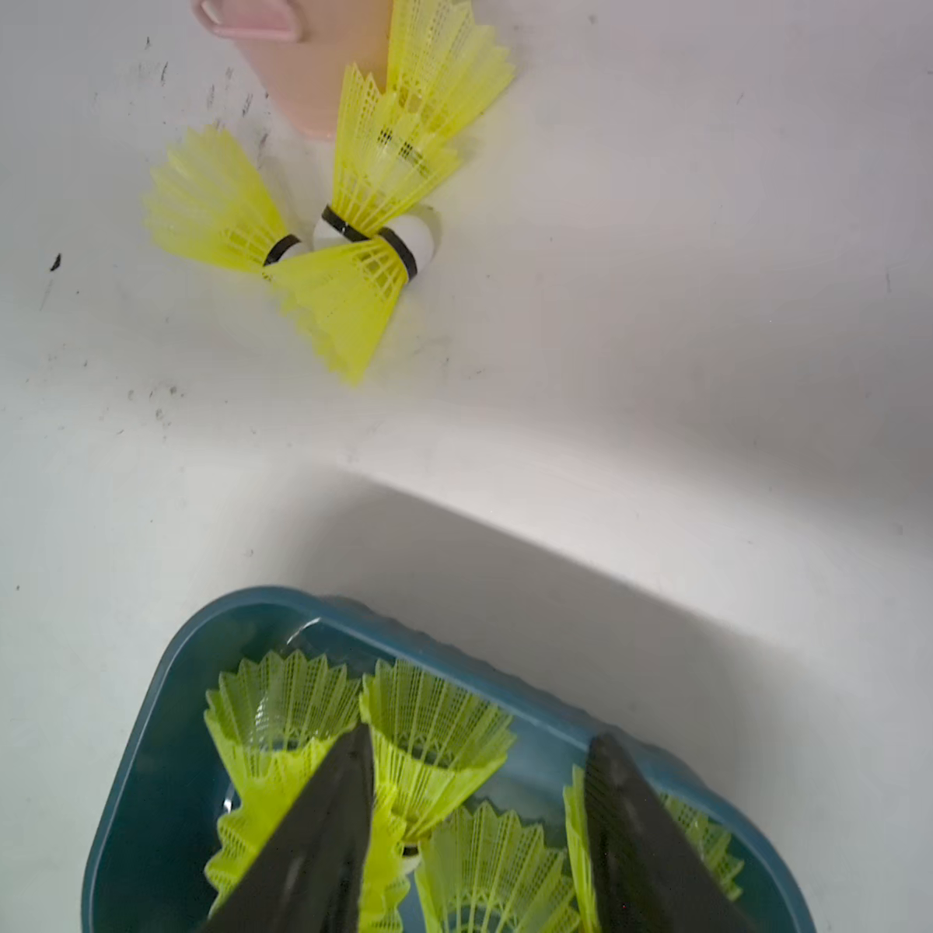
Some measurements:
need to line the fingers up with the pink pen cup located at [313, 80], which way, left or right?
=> Left, I think.
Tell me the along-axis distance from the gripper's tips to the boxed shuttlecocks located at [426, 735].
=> 7.9 centimeters or so.
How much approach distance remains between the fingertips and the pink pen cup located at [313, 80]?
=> Approx. 23.1 centimeters.
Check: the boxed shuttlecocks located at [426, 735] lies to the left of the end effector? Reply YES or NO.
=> YES
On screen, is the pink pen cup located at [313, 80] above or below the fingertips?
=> The pink pen cup located at [313, 80] appears above the fingertips in the 2D image.
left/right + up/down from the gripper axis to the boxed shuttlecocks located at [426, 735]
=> Shift 1.5 centimeters left and 9.5 centimeters down.
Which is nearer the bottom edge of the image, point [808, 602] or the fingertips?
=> The fingertips are nearer the bottom of the image than point [808, 602].
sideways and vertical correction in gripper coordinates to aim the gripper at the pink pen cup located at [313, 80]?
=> You'd move 7.2 centimeters left and 12.9 centimeters up.
